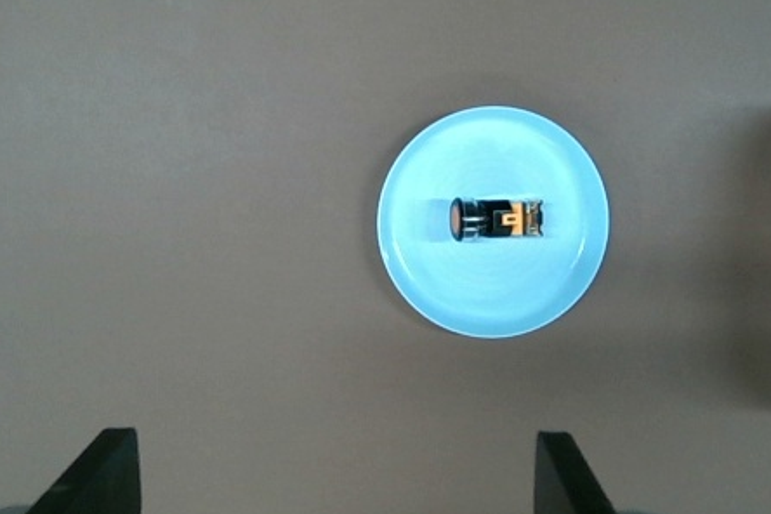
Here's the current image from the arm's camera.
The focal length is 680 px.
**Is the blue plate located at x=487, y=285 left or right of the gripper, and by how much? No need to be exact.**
right 4 in

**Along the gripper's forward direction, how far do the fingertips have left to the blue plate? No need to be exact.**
15 in

